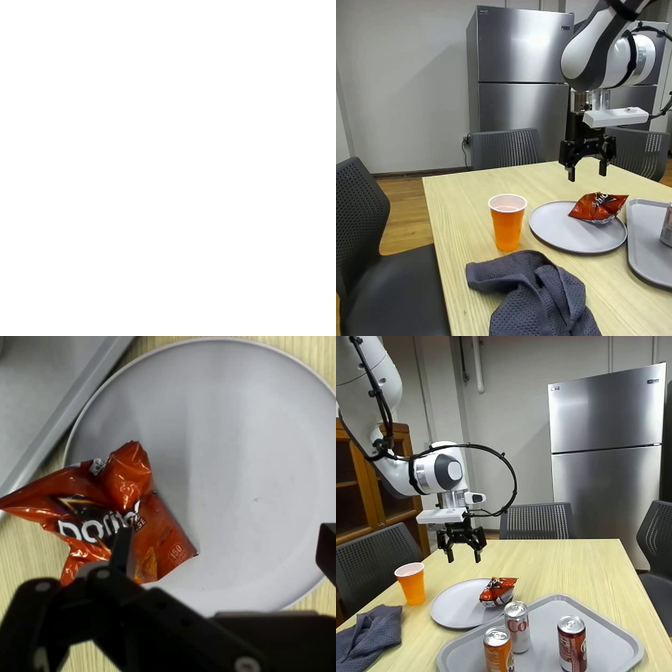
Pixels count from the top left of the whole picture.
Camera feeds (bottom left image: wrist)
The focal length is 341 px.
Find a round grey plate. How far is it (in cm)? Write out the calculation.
Pixel: (257, 453)
Edge pixels: (145, 354), (313, 589)
Apparent size = sqrt((313 - 145)**2 + (589 - 354)**2) = 289 px
True size ~ 26.2 cm
Distance = focal length * true size / apparent size = 341 * 26.2 / 289 = 30.9 cm
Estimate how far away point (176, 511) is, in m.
0.32
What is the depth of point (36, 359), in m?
0.28
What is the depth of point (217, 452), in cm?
30.1
